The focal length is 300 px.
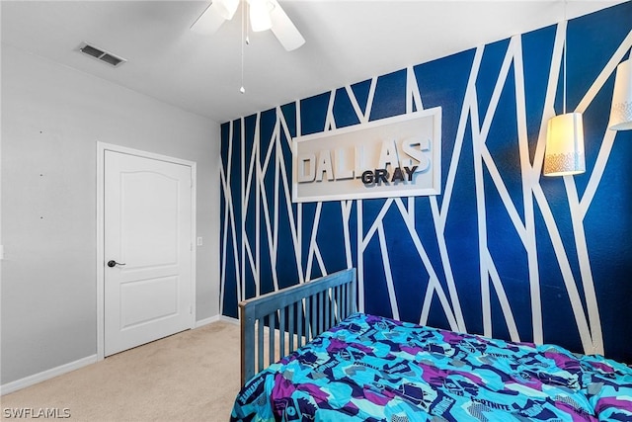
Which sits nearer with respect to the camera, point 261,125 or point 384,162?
point 384,162

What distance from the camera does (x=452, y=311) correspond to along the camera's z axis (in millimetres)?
2256

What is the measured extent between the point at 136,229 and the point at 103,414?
5.21ft

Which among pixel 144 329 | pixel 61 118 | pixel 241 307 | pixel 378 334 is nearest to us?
pixel 241 307

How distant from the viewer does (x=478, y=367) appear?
61.9 inches

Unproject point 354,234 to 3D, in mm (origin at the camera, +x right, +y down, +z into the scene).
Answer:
(350, 218, 2736)

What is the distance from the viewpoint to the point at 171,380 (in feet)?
7.58

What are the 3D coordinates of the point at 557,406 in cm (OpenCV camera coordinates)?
(100, 81, 124)

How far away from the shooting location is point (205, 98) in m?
3.09

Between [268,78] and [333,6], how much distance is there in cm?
102

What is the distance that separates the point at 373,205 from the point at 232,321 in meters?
2.33

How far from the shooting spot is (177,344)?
300 centimetres

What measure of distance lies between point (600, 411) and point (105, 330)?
3.44 metres

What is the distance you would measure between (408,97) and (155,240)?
111 inches

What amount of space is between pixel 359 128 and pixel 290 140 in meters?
0.81

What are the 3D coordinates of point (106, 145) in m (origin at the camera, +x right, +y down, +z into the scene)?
(-1.94, -0.60, 2.75)

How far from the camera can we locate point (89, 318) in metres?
2.62

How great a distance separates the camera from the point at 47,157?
7.86ft

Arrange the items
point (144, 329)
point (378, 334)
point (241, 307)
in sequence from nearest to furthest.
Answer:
point (241, 307)
point (378, 334)
point (144, 329)

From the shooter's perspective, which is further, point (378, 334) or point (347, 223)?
point (347, 223)

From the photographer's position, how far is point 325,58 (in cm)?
236

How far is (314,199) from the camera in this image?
2961 mm
